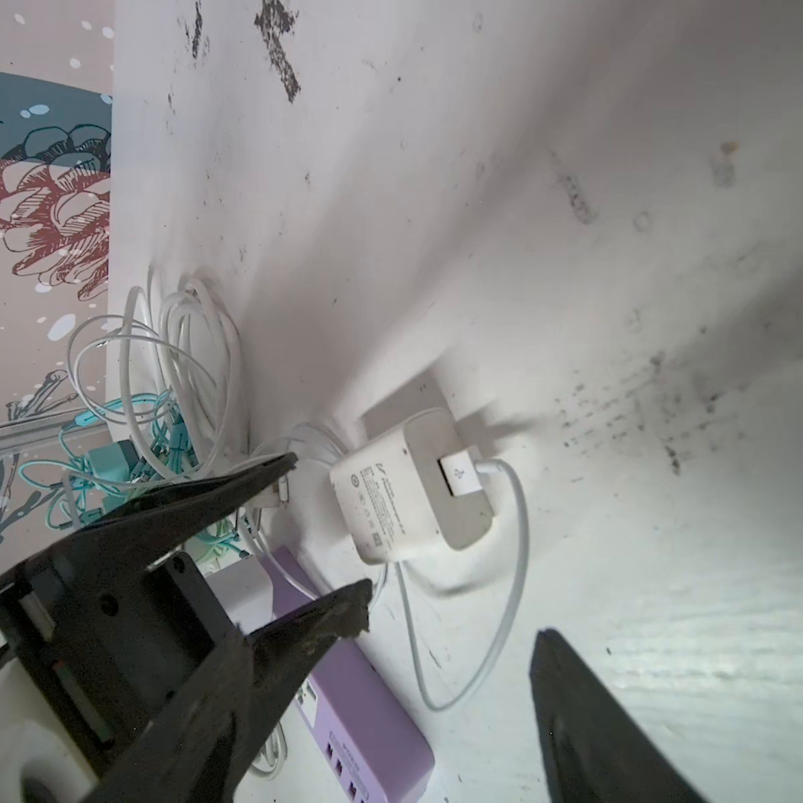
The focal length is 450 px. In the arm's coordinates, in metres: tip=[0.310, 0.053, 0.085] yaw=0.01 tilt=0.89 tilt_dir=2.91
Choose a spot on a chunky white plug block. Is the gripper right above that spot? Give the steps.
Chunky white plug block: pixel (403, 508)
Where the gripper would land: (571, 522)
Gap right in the picture ≈ -0.049 m
Gap up in the picture ≈ -0.007 m (measured in the arm's xy plane; from this camera angle, the point appears above the landing spot)
Picture right, in the arm's axes = (cos(yaw), sin(yaw)) = (cos(0.01), sin(0.01)) = (1.000, 0.010)
Picture up, in the arm's axes = (-sin(yaw), cos(yaw)) = (-0.010, 1.000)
Move = gap right × picture right + gap up × picture up = -0.049 × (1.000, 0.010) + (-0.007) × (-0.010, 1.000) = (-0.049, -0.007) m
Target = tip + move = (0.310, 0.053) + (-0.049, -0.007) = (0.261, 0.046) m
Length of the move = √((-0.049)² + (-0.007)²) = 0.049 m
Lined up (within 0.02 m)? 0.049 ≥ 0.02, so no
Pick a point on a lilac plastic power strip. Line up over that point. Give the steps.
Lilac plastic power strip: pixel (371, 743)
Where the gripper would land: (571, 522)
Gap right in the picture ≈ -0.080 m
Gap up in the picture ≈ -0.146 m
Picture right, in the arm's axes = (cos(yaw), sin(yaw)) = (cos(0.01), sin(0.01)) = (1.000, 0.010)
Picture up, in the arm's axes = (-sin(yaw), cos(yaw)) = (-0.010, 1.000)
Move = gap right × picture right + gap up × picture up = -0.080 × (1.000, 0.010) + (-0.146) × (-0.010, 1.000) = (-0.079, -0.147) m
Target = tip + move = (0.310, 0.053) + (-0.079, -0.147) = (0.231, -0.094) m
Length of the move = √((-0.079)² + (-0.147)²) = 0.167 m
Lined up to begin with (within 0.02 m)? 0.167 ≥ 0.02, so no
